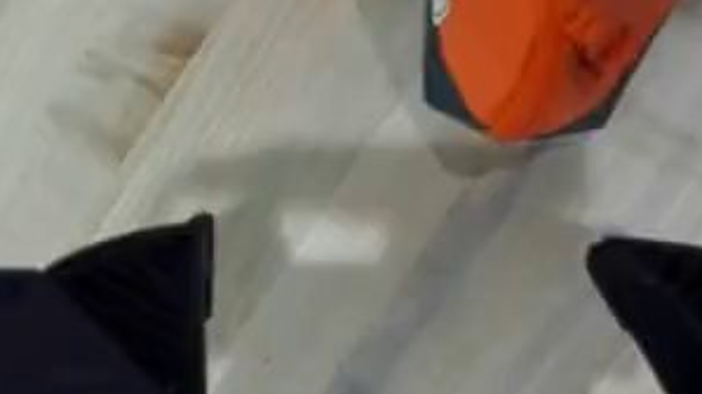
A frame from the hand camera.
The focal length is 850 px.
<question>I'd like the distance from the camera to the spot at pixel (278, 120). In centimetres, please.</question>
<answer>Approximately 39 centimetres.</answer>
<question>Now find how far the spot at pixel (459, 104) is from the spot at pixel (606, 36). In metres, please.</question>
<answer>Somewhere around 0.08 metres.</answer>
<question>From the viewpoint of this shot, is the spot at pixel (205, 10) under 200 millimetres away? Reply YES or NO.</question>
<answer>NO</answer>
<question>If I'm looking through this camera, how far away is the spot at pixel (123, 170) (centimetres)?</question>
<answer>Around 39 centimetres.</answer>
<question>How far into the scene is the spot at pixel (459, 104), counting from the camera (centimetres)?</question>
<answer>Roughly 39 centimetres.</answer>
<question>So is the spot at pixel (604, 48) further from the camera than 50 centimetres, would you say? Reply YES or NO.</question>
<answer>NO</answer>
